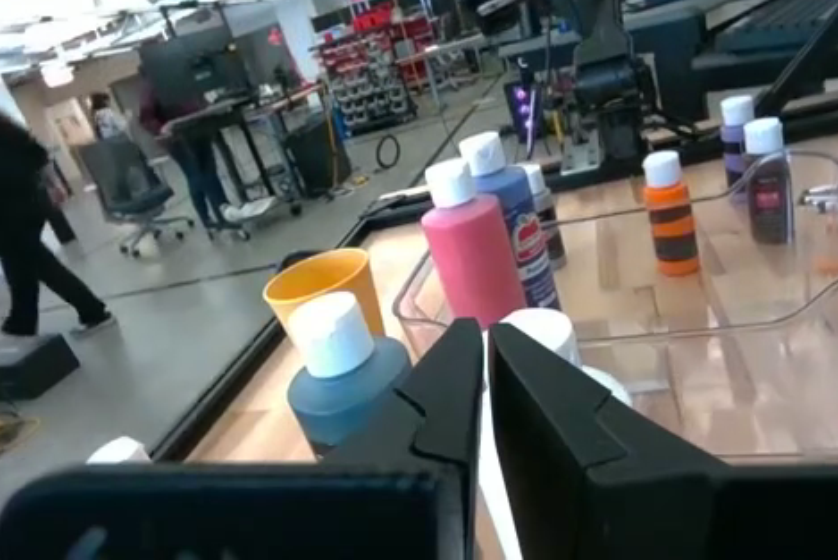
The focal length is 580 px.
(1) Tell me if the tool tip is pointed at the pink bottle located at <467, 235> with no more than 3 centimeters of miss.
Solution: no
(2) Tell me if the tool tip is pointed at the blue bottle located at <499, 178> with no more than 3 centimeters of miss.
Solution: no
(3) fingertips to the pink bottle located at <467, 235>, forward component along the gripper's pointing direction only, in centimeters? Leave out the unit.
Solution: 23.0
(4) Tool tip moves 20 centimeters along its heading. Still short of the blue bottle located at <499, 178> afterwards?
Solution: yes
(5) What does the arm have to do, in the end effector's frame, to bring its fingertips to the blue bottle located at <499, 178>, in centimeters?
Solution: 3.6 right, then 3.8 down, then 29.4 forward
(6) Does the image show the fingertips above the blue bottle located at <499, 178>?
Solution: no
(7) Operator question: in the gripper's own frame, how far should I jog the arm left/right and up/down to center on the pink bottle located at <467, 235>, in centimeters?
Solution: 1.1 right, then 5.8 down
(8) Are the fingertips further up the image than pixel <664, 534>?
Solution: yes
